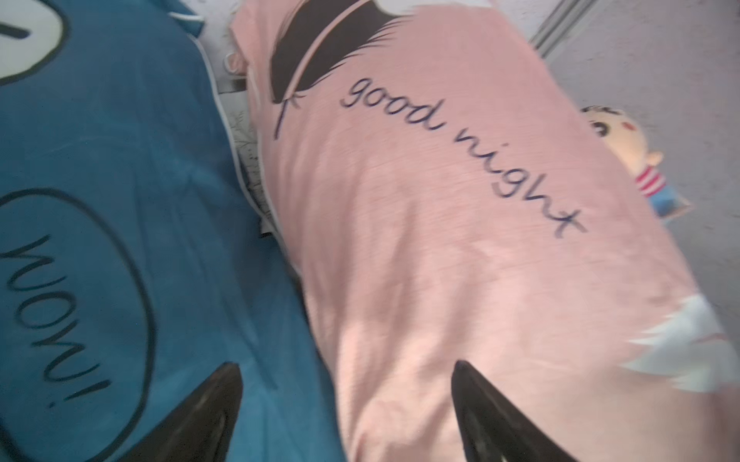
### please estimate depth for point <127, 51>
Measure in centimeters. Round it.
I'd estimate 21 centimeters.

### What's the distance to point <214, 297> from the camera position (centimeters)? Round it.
About 18 centimeters from the camera.

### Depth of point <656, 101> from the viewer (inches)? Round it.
Close to 16 inches.

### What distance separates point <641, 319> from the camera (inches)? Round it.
About 6 inches.

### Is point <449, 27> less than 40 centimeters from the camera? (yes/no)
Yes

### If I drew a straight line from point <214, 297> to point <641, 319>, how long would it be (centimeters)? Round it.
My estimate is 26 centimeters.

